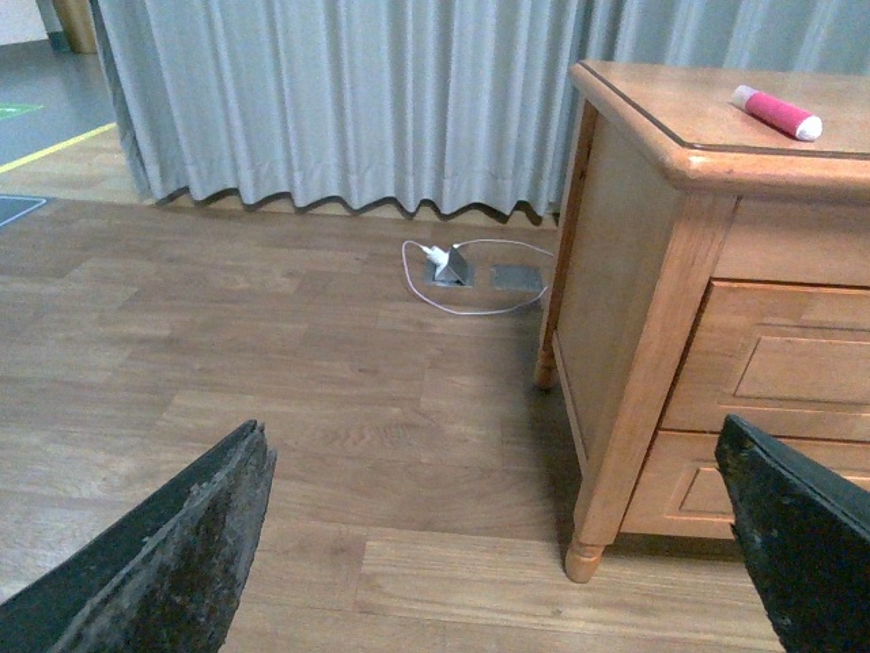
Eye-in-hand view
the pink marker seen at (790, 119) depth value (metres): 0.375
the pink marker seen at (790, 119) left/right of gripper: right
